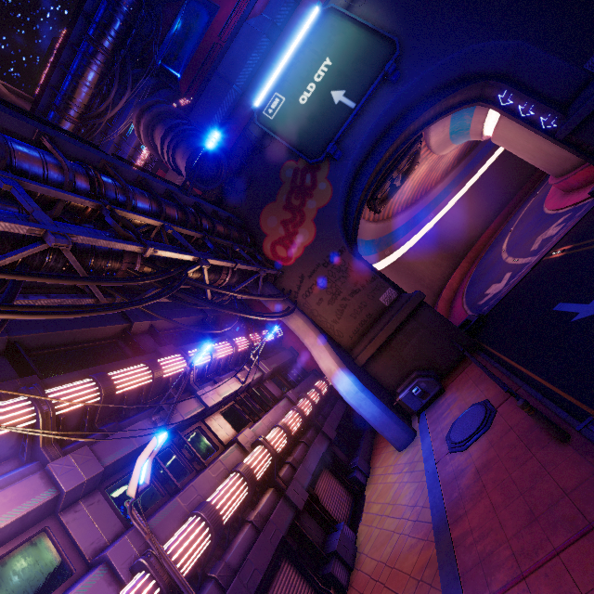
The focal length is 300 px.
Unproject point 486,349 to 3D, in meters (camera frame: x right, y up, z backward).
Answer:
(9.10, -2.51, -14.24)

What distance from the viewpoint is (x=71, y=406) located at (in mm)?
7555

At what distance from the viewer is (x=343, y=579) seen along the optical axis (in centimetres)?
898

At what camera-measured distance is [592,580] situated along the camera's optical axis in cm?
416

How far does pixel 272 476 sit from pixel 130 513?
554 cm

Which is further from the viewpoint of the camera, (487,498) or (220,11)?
(220,11)

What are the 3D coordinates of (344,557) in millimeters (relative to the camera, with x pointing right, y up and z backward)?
(1526, -8314, -9484)

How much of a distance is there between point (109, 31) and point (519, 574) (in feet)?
155

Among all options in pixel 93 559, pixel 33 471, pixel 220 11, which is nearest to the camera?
pixel 93 559

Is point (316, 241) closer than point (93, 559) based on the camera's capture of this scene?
No

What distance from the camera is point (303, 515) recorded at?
10.5 m

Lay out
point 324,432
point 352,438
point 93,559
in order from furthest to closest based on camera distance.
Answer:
point 352,438 → point 324,432 → point 93,559

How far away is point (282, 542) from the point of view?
9086 millimetres

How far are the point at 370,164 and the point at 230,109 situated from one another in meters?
11.6

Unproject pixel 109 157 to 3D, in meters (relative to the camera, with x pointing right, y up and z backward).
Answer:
(-6.94, 5.16, -10.96)

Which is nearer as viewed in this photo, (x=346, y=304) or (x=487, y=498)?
(x=487, y=498)

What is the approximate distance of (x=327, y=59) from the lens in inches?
682

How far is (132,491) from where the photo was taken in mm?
5680

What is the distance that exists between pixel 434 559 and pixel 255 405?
29.6 ft

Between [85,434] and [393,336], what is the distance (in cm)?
1398

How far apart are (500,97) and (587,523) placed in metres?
22.7

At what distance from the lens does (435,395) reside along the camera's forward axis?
1426 centimetres

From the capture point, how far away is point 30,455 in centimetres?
676
